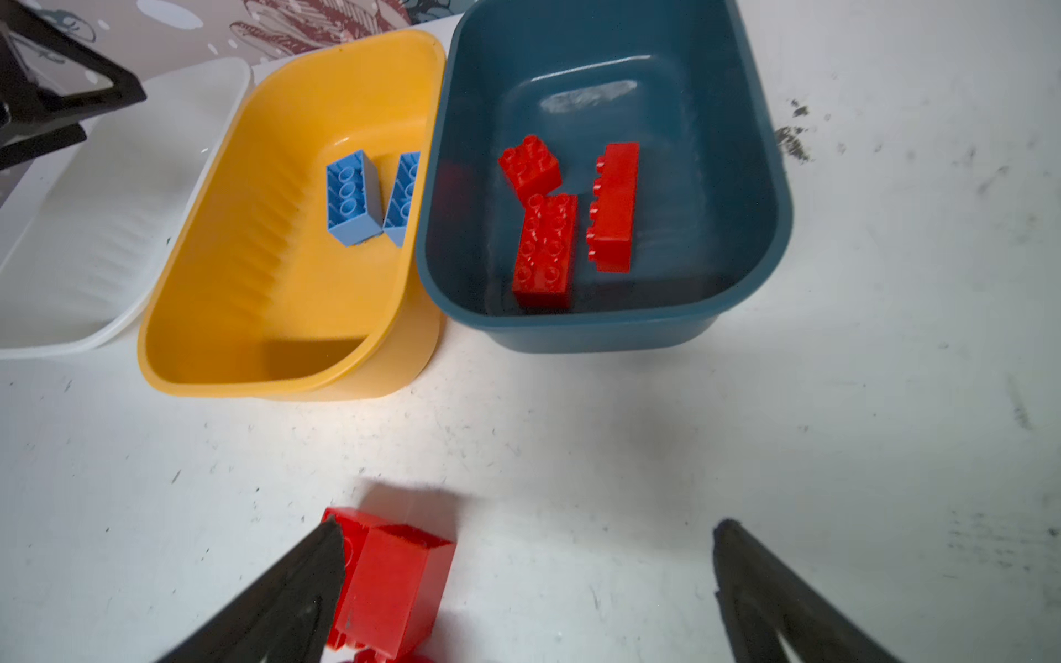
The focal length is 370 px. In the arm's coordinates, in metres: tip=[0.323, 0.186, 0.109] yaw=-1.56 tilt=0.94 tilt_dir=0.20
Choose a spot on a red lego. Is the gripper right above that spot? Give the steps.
Red lego: pixel (396, 587)
Spot straight below the gripper: (578, 528)
Gap right in the image ≈ -0.074 m
Gap up in the image ≈ -0.019 m
Image right, in the arm's axes = (cos(yaw), sin(yaw)) = (cos(-1.56), sin(-1.56)) = (0.011, -1.000)
Image up, in the arm's axes = (-sin(yaw), cos(yaw)) = (1.000, 0.011)
Move = gap right * image right + gap up * image up = -0.074 * (0.011, -1.000) + (-0.019) * (1.000, 0.011) = (-0.020, 0.074) m
Goal = tip + move = (0.323, 0.186) + (-0.020, 0.074) = (0.303, 0.260) m
Distance to move = sqrt((-0.020)^2 + 0.074^2) = 0.077 m
Lined up (within 0.02 m)? 0.077 >= 0.02, so no
